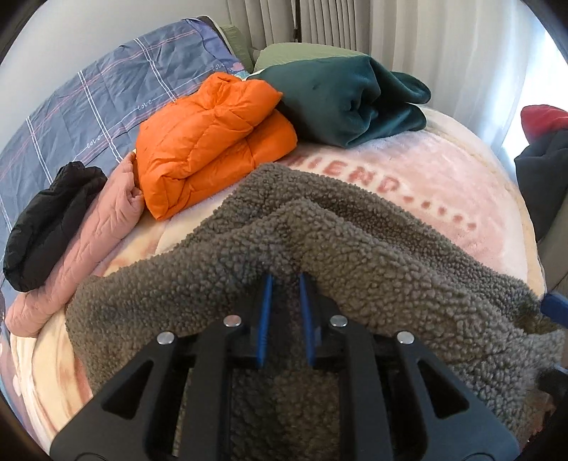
Query: What's the distance from my viewpoint to the fleece seen at (320, 241)? No need to be exact.
Result: 12 centimeters.
Query: Please compare point (261, 273) and point (215, 382) and say which is nearer to the camera.
Result: Point (215, 382).
Query: Q: distance between the fleece seen at (320, 241) and point (137, 169)? No need to be exact.
Result: 30 centimeters.
Query: In this photo, does point (318, 263) lie less than 30 centimeters from the point the shot was taken from? (yes/no)
Result: Yes.
